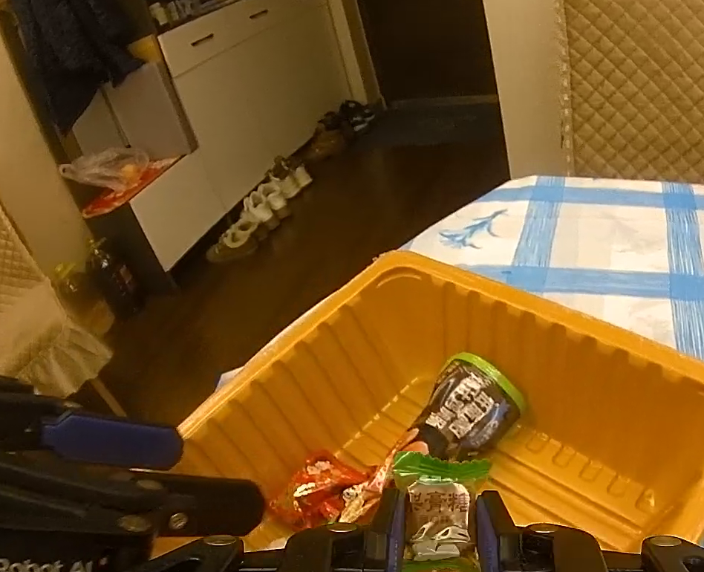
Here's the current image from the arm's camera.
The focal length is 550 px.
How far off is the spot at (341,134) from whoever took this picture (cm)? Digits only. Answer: 269.7
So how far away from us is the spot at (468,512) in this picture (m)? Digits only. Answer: 0.128
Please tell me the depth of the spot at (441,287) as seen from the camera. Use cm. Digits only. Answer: 28.1
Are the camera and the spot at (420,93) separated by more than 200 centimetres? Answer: Yep.
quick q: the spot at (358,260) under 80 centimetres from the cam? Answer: Nope.
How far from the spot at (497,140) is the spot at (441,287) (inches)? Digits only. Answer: 88.7
